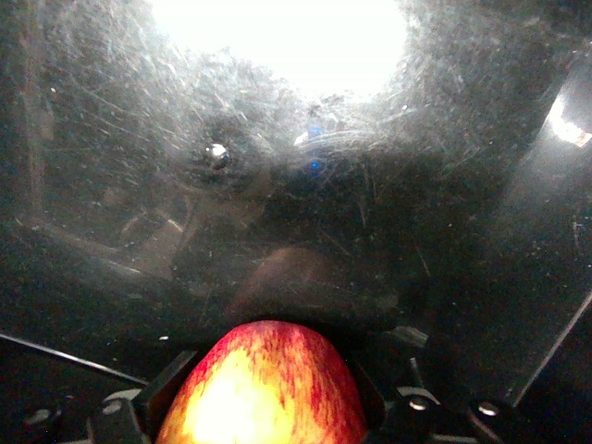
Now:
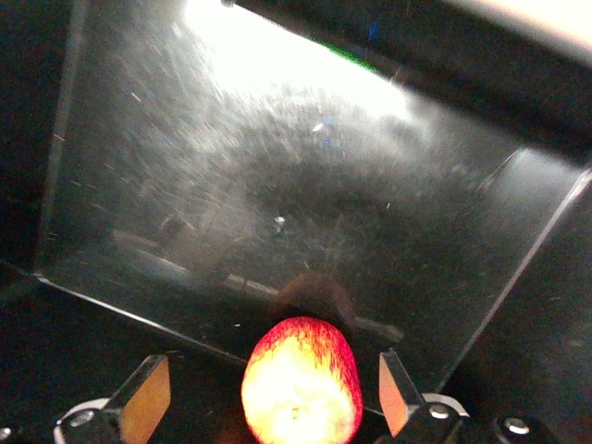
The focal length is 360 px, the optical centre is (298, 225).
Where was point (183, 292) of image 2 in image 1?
[72, 290]
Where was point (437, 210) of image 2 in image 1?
[493, 113]
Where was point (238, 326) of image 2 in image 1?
[165, 339]
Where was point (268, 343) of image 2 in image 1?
[203, 370]
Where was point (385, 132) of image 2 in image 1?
out of view
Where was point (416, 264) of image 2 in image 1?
[458, 217]
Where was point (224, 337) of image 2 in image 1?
[146, 359]
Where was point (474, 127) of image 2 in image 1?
out of view
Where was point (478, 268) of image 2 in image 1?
[568, 219]
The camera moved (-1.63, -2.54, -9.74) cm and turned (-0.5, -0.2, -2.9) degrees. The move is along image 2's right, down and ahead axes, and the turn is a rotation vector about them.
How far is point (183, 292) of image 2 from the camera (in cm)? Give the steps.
In image 1: (72, 290)
Lens distortion: small
With the camera's turn undone = (72, 290) rotated by (0.5, 0.2, 2.9) degrees = (71, 275)
Shift in x = 71 − 183 = -112 px
Pixels from centre = 71 − 298 = -227 px
Depth = (focal length × move right − pixels from centre × move ahead) / shift = (360 × (-1.63) − (-227) × (-9.74)) / (-112) = (-586.8 − 2210.98) / (-112) = -2797.78 / (-112) = 25.0 cm
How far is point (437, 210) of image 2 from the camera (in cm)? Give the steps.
In image 1: (493, 113)
Lens distortion: small
With the camera's turn undone = (493, 113) rotated by (0.5, 0.2, 2.9) degrees = (501, 119)
Shift in y = 119 − 210 = -91 px
Pixels from centre = 119 − 225 = -106 px
Depth = (focal length × move down − pixels from centre × move ahead) / shift = (360 × (-2.54) − (-106) × (-9.74)) / (-91) = (-914.4 − 1032.44) / (-91) = -1946.84 / (-91) = 21.4 cm
